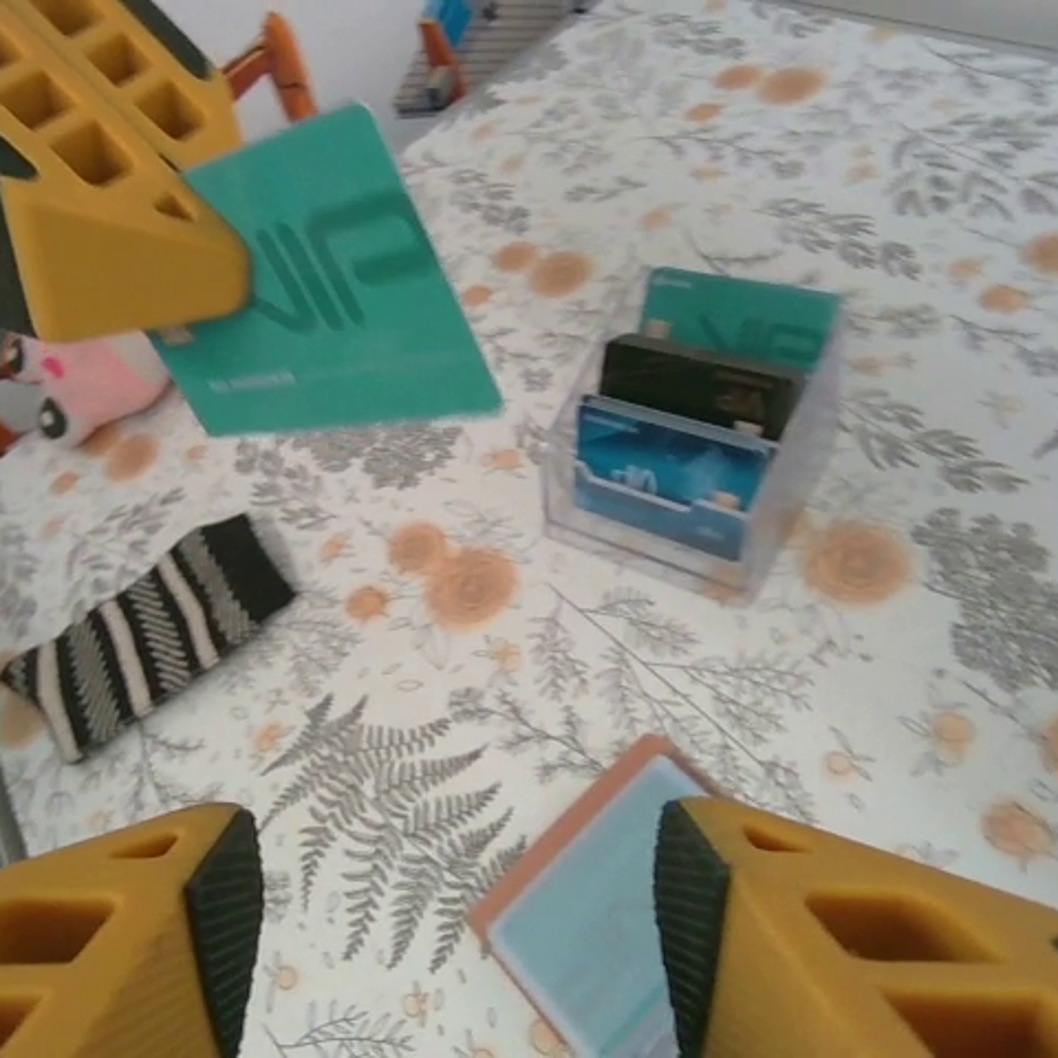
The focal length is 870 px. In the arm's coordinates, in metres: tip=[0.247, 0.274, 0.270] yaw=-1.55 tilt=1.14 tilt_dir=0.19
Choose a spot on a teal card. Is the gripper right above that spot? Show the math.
Teal card: pixel (331, 274)
Spot straight below the gripper: below the image
Error right in the image ≈ -0.019 m
Error up in the image ≈ 0.094 m
Image right, in the arm's axes = (cos(yaw), sin(yaw)) = (cos(-1.55), sin(-1.55)) = (0.021, -1.000)
Image up, in the arm's axes = (-sin(yaw), cos(yaw)) = (1.000, 0.021)
Move = error right · image right + error up · image up = -0.019 · (0.021, -1.000) + 0.094 · (1.000, 0.021) = (0.094, 0.021) m
Goal = tip + move = (0.247, 0.274) + (0.094, 0.021) = (0.341, 0.295) m
Length of the move = √(0.094² + 0.021²) = 0.096 m
Lined up (within 0.02 m)? 0.096 ≥ 0.02, so no
